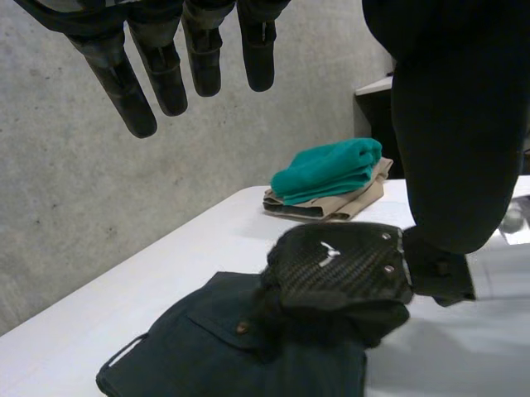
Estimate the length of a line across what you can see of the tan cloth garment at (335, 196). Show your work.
True size: about 23.8 cm
Endpoints: (273, 214), (382, 184)
Size in pixels = sqrt((382 - 273)^2 + (214 - 184)^2) = 113 px
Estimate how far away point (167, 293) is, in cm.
52.7
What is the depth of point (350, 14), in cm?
165.6
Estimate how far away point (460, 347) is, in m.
0.300
